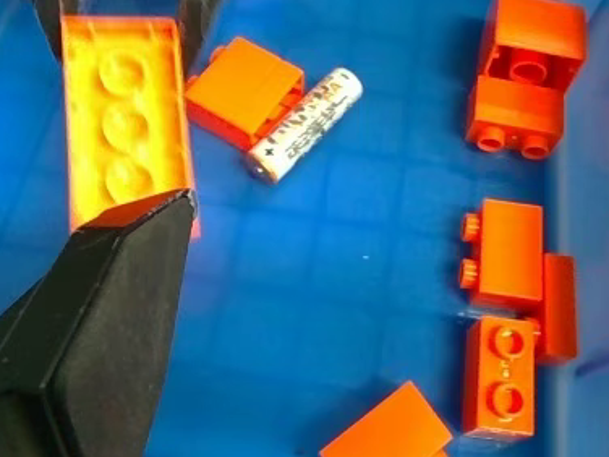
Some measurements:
The small brick near <243, 88> lies at roughly 7.9 inches from the camera.
From the viewpoint of this photo, point <310, 294> is 7.6 inches away.
The camera sees point <366, 46> at a depth of 8.9 inches.
